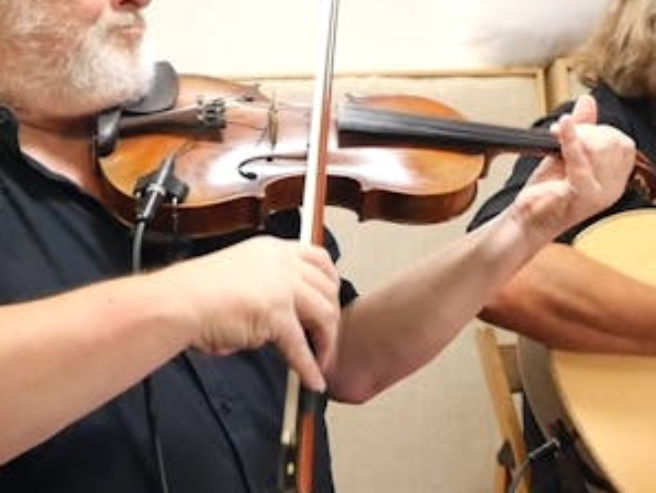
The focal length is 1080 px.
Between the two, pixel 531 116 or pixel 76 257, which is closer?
pixel 76 257

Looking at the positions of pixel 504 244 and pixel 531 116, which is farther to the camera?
pixel 531 116

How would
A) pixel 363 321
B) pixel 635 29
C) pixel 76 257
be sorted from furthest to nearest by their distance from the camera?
1. pixel 635 29
2. pixel 363 321
3. pixel 76 257

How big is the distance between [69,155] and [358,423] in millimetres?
1078

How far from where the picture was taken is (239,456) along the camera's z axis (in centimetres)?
98

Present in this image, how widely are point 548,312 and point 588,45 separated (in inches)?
26.5

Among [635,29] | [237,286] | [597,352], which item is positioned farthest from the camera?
[635,29]

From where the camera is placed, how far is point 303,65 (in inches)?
85.3

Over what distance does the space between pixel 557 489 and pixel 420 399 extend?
1.75 ft

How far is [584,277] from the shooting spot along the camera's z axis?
145cm

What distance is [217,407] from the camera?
3.25 feet

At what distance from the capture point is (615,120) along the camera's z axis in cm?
167

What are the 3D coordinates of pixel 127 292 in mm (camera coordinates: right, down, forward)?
(-133, 31, 741)

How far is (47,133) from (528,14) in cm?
126

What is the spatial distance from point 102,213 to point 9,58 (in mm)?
190

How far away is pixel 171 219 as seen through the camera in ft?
3.41

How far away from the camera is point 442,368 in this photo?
6.80 ft

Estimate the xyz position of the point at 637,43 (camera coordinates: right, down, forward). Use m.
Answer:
(0.52, -0.34, 1.76)

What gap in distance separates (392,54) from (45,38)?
1.22 metres

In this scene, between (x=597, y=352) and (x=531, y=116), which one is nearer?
(x=597, y=352)

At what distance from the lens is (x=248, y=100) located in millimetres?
1213

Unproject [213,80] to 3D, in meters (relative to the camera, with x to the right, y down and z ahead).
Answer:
(-0.13, -0.19, 1.26)

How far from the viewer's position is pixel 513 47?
2150 mm
